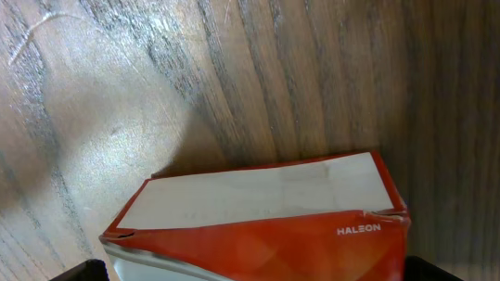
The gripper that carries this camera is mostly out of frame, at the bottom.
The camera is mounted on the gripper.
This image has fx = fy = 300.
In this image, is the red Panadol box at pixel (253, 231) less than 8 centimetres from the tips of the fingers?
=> yes
